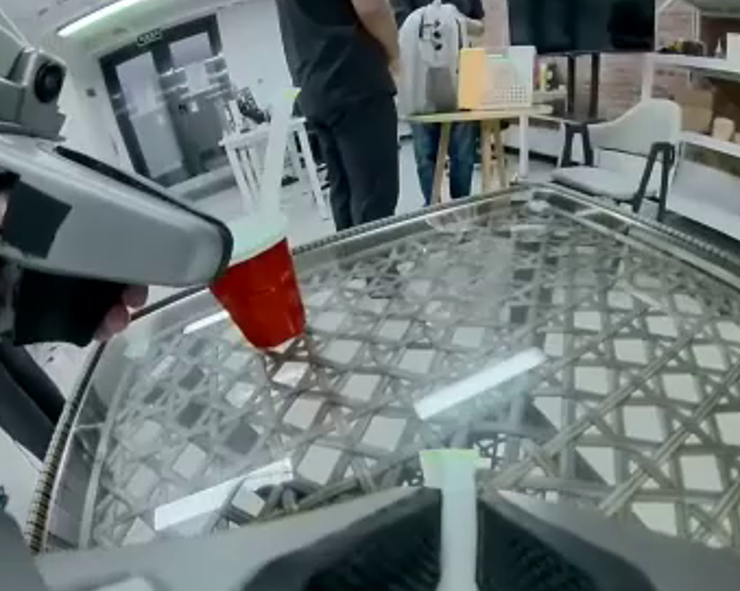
Estimate depth: the surface at (601, 387).
6in
I want the one farther from the camera, the surface at (529, 31) or the surface at (450, 352).
the surface at (529, 31)
distance the surface at (673, 384) and the surface at (236, 142)
101in
Quick one: depth of the surface at (204, 347)?
12in
